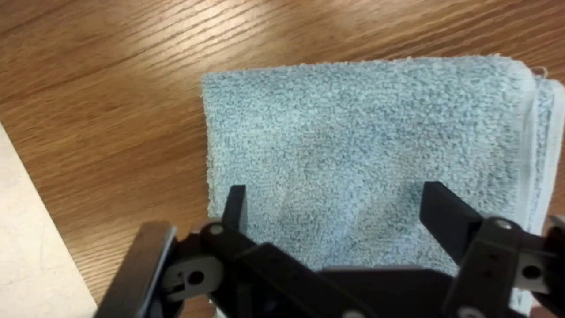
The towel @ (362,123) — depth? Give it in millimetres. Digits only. 158
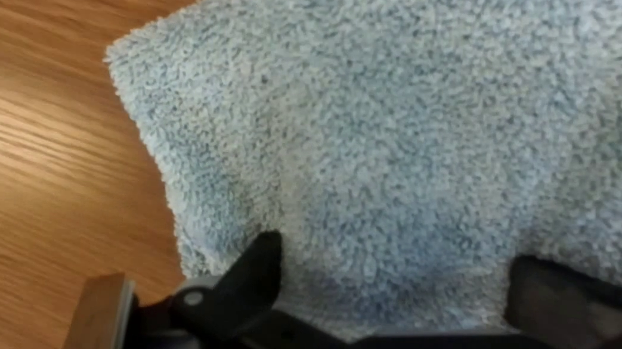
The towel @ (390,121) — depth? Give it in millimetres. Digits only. 123
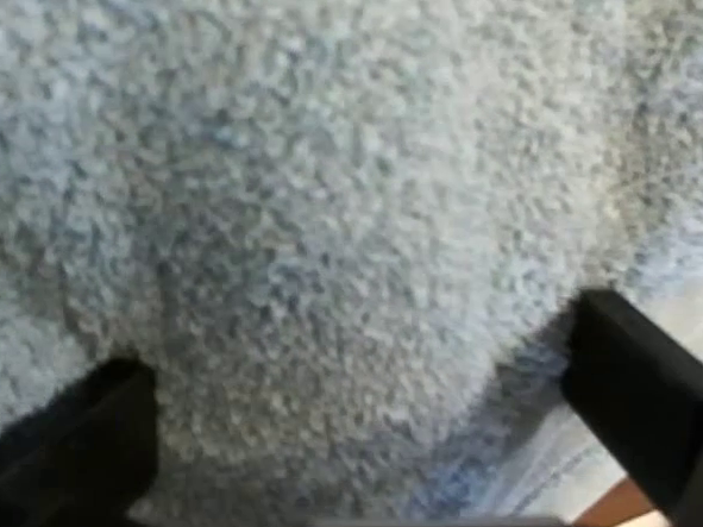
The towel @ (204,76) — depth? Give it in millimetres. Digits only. 112
